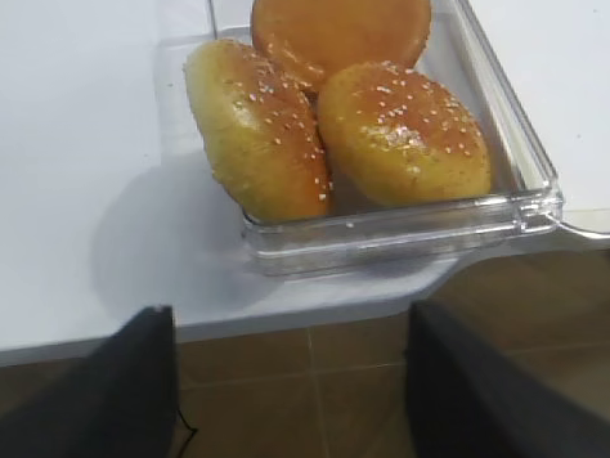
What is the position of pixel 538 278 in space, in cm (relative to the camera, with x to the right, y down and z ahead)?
(46.9, 9.9, 128.8)

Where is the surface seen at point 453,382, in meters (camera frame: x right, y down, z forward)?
(0.022, 0.023, 0.094)

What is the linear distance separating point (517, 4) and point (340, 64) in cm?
14.9

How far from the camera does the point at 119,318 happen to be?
278mm

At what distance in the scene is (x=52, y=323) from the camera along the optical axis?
276mm

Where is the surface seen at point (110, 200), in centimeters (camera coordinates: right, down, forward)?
(-9.8, -1.4, 31.3)

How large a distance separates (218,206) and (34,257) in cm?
8.9

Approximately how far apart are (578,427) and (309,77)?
27.5 centimetres

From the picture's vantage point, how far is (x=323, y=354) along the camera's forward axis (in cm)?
117.5

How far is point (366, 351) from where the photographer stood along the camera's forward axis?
117.7 centimetres

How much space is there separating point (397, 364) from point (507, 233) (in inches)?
36.67

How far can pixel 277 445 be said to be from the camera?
107.9cm

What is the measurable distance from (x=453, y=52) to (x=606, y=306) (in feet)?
3.466

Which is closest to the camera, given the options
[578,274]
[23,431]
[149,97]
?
[23,431]

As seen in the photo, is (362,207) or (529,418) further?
(362,207)

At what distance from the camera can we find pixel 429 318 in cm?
11.0

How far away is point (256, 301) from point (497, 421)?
211 mm

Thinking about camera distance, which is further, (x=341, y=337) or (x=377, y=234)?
(x=341, y=337)

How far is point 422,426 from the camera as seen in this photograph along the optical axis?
0.110 meters

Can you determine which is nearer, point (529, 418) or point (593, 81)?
point (529, 418)

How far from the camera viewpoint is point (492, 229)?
0.268 m

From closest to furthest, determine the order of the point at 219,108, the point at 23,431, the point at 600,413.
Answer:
1. the point at 23,431
2. the point at 219,108
3. the point at 600,413

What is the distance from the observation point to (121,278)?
0.289 meters
